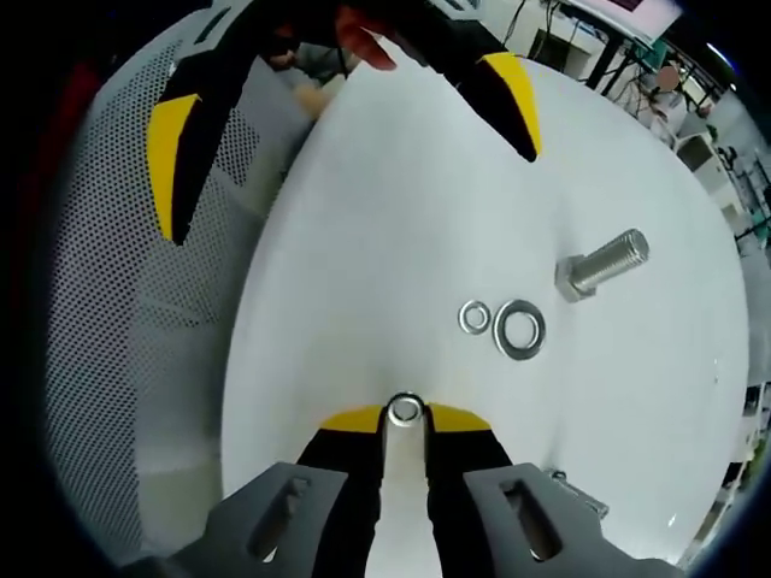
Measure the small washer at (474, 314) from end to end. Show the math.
True size ~ 1.9 cm
Edge pixels: (474, 300), (474, 334)
Size in the image = 334 - 300 = 34 px
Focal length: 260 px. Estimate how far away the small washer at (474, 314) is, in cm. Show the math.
Depth = focal length * true size / size in the image = 260 * 1.9 / 34 = 14.5 cm
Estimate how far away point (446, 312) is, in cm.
14.0
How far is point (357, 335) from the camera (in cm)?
13.7
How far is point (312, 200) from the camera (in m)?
0.16
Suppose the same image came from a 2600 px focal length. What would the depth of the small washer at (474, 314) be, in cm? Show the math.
Depth = focal length * true size / size in the image = 2600 * 1.9 / 34 = 145.3 cm
